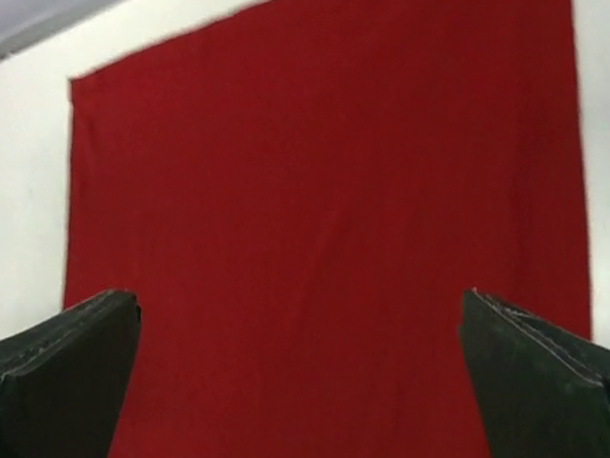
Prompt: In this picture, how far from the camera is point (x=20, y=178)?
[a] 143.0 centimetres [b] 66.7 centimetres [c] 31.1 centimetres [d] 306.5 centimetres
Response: [b] 66.7 centimetres

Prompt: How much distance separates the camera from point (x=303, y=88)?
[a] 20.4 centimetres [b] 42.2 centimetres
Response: [b] 42.2 centimetres

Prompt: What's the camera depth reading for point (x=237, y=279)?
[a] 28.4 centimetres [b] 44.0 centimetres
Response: [b] 44.0 centimetres

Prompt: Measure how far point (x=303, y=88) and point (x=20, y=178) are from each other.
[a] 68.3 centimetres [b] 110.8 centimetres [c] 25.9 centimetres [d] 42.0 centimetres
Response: [d] 42.0 centimetres

